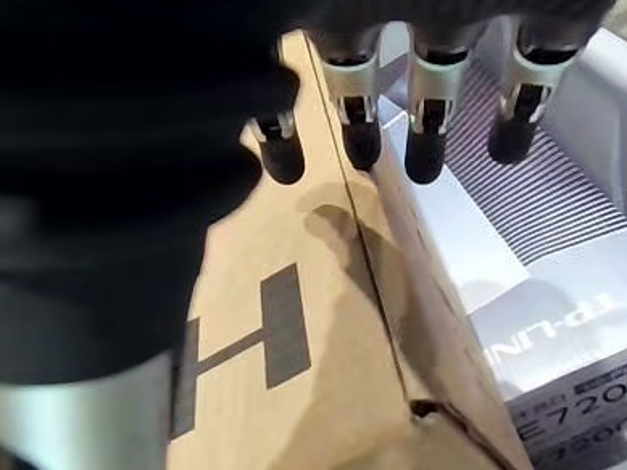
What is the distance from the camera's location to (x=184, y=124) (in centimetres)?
5.5

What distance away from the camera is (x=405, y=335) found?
12.6cm

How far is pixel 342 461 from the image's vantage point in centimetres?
11.4

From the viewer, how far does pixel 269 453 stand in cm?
12.2

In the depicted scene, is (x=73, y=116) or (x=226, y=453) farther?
(x=226, y=453)

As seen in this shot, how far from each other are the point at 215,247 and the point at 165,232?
0.122 m

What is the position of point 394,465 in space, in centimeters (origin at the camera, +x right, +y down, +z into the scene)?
(1.9, 5.4, 11.5)

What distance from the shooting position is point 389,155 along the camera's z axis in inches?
7.47

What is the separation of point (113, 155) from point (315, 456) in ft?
0.294

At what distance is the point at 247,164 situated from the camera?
0.064 m

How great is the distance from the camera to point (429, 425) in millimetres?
112

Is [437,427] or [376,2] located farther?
[437,427]

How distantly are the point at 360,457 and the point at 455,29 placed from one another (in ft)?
0.300

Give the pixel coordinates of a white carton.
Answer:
(573, 287)

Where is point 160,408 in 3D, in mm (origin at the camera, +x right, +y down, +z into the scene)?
(-22, 25, 75)

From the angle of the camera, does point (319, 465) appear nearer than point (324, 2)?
No

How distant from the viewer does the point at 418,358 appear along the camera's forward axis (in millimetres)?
121
